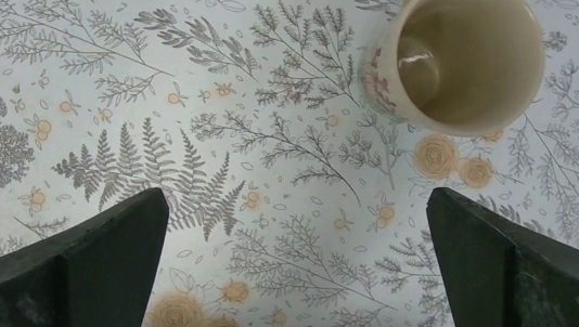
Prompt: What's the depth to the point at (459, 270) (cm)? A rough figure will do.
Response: 12 centimetres or so.

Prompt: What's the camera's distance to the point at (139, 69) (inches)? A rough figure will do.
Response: Maybe 15 inches.

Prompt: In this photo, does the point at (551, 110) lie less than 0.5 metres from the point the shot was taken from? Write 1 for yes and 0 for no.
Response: 1

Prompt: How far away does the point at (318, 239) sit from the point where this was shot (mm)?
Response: Around 411 millimetres.

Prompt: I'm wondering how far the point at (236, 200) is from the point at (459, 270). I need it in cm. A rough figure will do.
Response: It's about 29 centimetres.

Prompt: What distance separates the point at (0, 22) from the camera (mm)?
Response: 376 millimetres from the camera.

